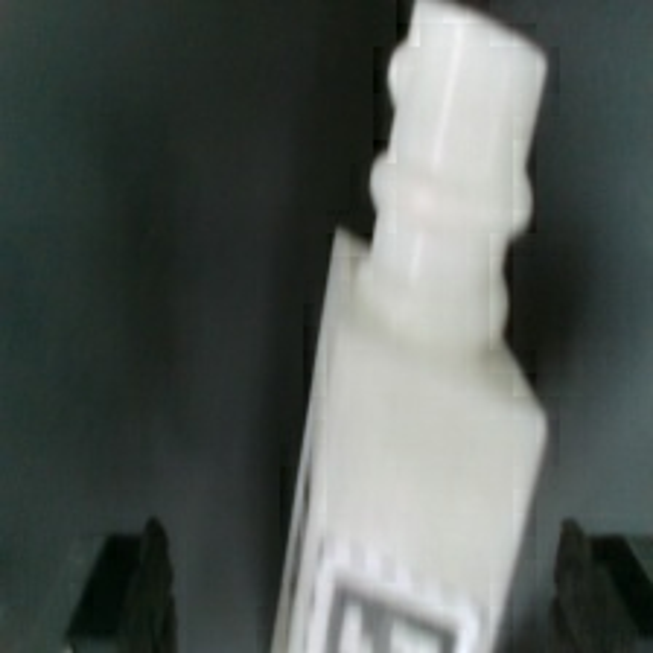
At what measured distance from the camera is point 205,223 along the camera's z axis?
89mm

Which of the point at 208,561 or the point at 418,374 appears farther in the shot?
the point at 208,561

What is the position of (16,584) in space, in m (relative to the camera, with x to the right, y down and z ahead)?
(-0.070, 0.033, 0.102)

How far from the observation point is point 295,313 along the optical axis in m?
0.092

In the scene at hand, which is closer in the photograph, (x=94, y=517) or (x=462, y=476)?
(x=462, y=476)

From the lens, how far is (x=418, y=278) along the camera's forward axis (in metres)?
0.069

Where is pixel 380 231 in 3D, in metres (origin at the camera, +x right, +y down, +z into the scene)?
(0.008, -0.008, 0.073)

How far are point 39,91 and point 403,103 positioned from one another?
66 millimetres

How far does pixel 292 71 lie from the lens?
85mm

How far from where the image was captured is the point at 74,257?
0.294 ft

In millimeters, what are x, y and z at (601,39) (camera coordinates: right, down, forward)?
(50, -29, 85)

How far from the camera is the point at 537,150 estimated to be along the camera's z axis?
8.8 centimetres

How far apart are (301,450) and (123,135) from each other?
4.9 cm

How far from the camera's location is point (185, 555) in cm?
10.2

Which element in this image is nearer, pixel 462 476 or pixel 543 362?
pixel 462 476

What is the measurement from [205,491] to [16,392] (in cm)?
4.0

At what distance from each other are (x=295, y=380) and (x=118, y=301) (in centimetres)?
3.6

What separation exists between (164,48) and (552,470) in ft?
0.302

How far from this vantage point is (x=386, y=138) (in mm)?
87

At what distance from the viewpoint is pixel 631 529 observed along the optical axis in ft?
0.337

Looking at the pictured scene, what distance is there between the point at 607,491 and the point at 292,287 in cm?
7.3
